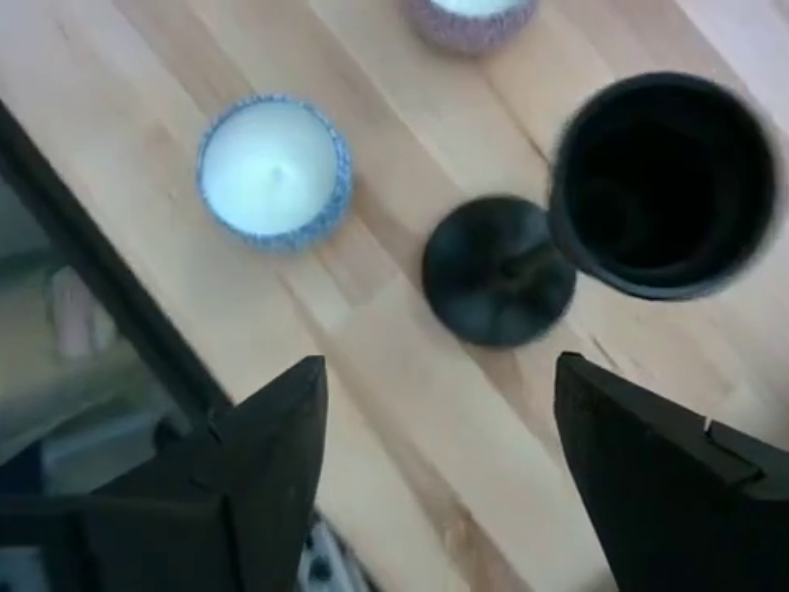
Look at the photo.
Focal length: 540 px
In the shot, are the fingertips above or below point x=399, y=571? Above
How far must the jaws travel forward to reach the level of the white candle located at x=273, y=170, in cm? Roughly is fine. 12 centimeters
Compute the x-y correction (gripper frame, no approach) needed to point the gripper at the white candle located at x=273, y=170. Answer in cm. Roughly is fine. Left by 6 centimeters, up by 3 centimeters
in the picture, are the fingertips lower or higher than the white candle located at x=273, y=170 Lower
